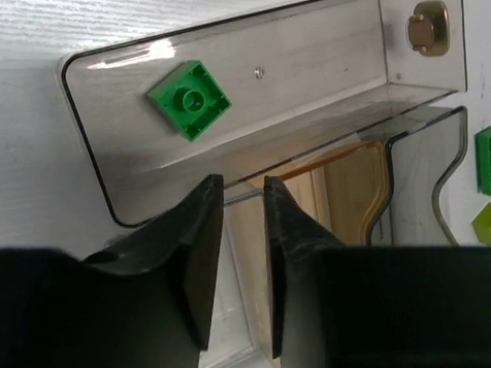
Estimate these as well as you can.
(1) Quick one: is the gripper right or left of the green lego at (190, 99) in the frame? Return JSON.
Solution: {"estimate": "right"}
(2) Assess: does a 20 centimetres forward motion of the gripper leave the fingertips short of the green lego at (190, 99)? Return JSON.
Solution: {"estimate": false}
